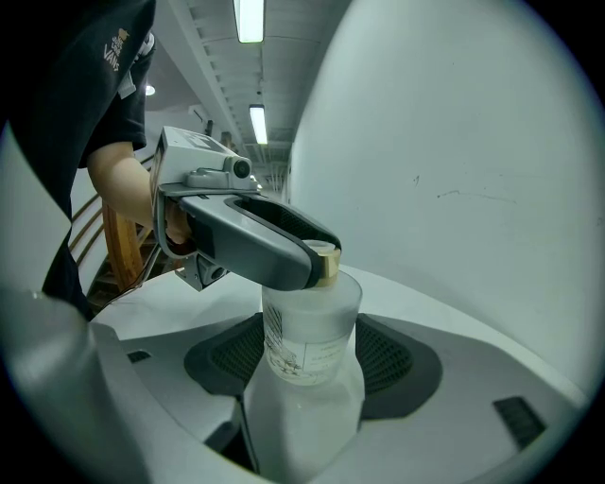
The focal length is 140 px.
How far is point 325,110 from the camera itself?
31.09 inches

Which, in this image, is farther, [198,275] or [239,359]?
[198,275]

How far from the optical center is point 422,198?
25.2cm

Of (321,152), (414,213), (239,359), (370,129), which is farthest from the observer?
(321,152)

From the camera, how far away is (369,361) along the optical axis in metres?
0.068

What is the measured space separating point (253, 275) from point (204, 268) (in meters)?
0.083

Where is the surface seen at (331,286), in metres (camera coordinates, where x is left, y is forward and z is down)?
(-0.017, 0.083, 0.027)

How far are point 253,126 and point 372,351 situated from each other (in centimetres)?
275.9

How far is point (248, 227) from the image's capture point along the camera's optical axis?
68 millimetres

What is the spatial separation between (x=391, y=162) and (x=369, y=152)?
0.134 metres

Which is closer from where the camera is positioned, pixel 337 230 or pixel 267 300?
pixel 267 300

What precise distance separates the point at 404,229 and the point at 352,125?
519mm

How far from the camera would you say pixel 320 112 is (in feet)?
2.897

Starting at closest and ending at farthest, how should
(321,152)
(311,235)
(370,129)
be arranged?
(311,235) < (370,129) < (321,152)

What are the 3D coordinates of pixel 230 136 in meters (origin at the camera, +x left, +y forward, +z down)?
(1.437, 2.237, -2.069)

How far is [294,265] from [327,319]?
0.036m

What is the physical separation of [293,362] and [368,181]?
53.0 cm

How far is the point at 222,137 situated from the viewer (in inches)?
84.80

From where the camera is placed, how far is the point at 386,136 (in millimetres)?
328

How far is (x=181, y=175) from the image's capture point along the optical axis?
0.086m

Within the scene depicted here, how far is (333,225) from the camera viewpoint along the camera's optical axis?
0.793 m

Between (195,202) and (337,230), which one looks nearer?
(195,202)

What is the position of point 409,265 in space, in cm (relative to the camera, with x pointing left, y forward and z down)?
(-25.4, 29.3, 5.5)
